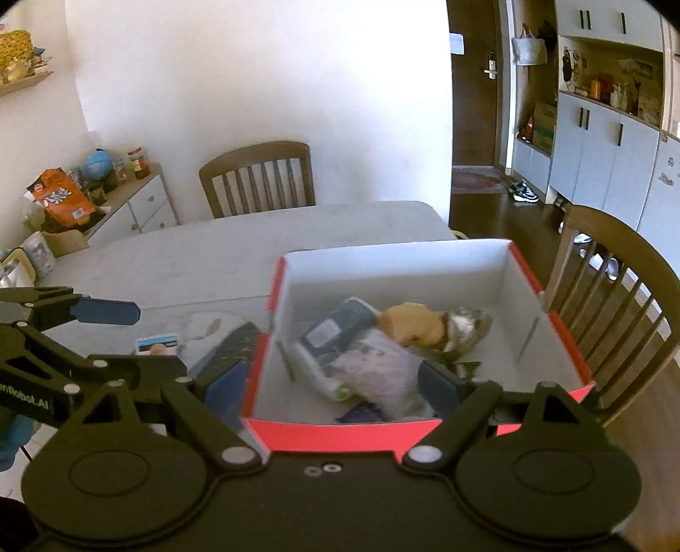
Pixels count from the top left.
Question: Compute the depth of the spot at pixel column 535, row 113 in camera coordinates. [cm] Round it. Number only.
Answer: 192

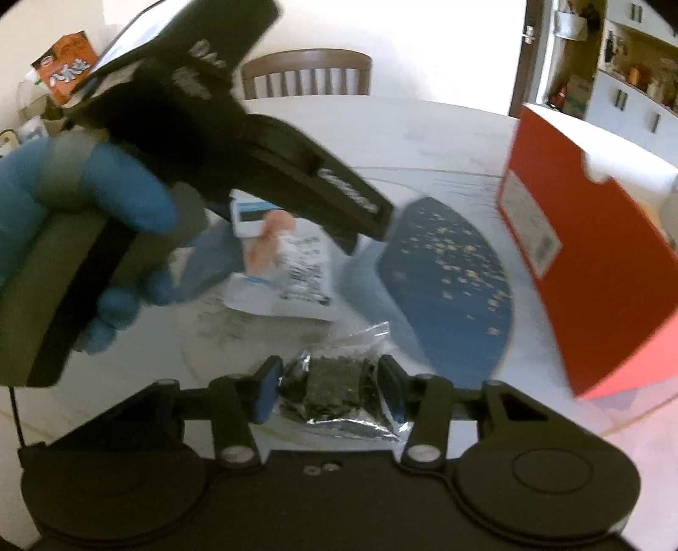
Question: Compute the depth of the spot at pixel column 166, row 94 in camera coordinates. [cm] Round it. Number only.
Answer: 7

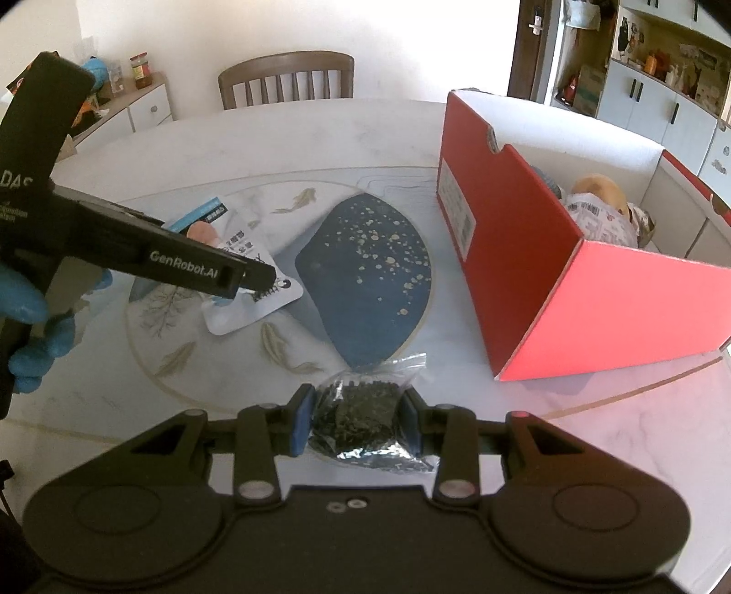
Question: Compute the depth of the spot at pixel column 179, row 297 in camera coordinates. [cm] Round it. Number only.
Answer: 23

